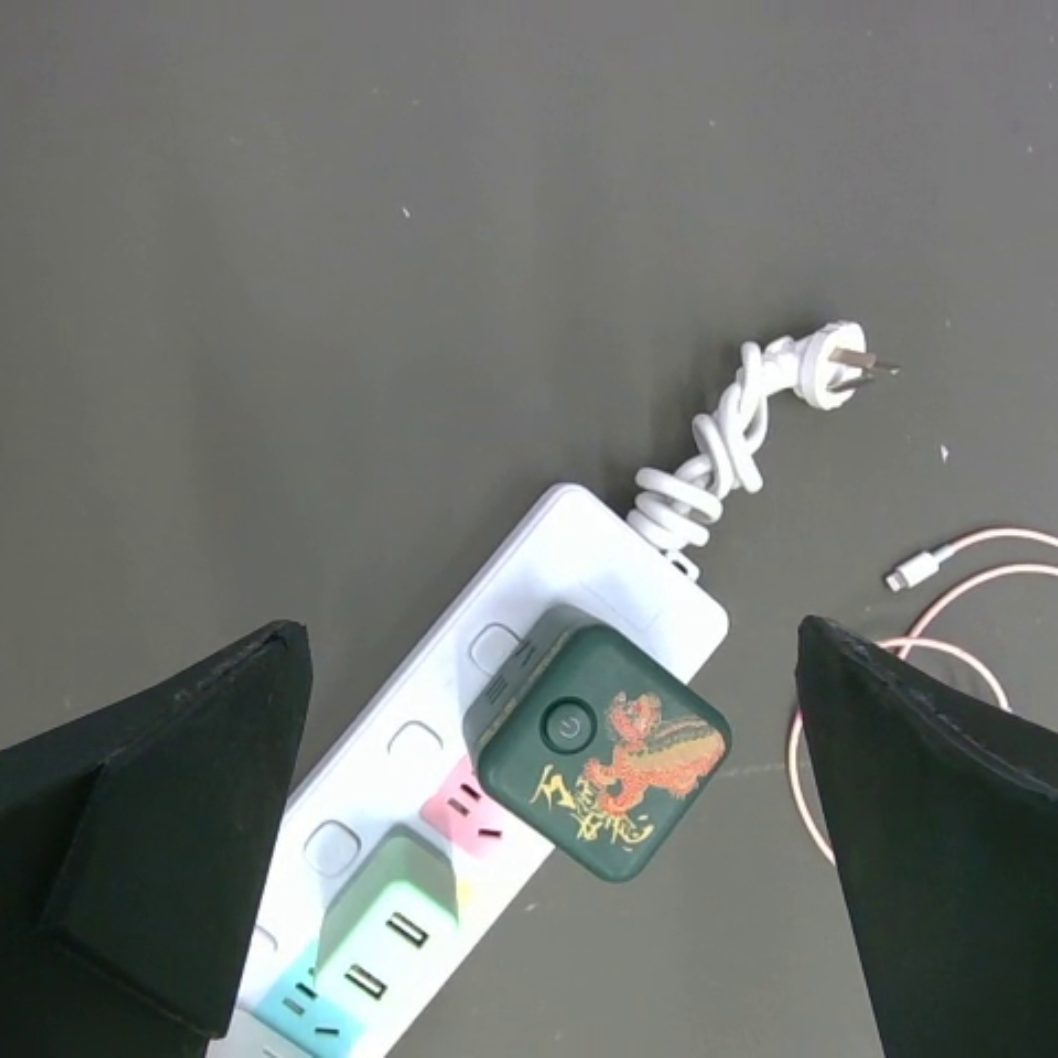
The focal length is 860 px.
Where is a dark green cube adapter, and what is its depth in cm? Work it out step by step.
Position in the image: (600, 748)
Opposite edges: (529, 826), (653, 660)
Size in pixels = sqrt((653 - 529)^2 + (826 - 660)^2) = 207 px
Real size: about 5.5 cm
Depth = focal length * real size / size in pixels = 860 * 5.5 / 207 = 22.9 cm
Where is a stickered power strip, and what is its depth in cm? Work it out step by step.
Position in the image: (397, 765)
Opposite edges: (349, 733), (528, 880)
Size in pixels = sqrt((528 - 349)^2 + (880 - 733)^2) = 232 px
Real size: about 7.8 cm
Depth = focal length * real size / size in pixels = 860 * 7.8 / 232 = 28.9 cm
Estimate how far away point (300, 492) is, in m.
0.304
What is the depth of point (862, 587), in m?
0.338
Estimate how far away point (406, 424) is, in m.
0.309
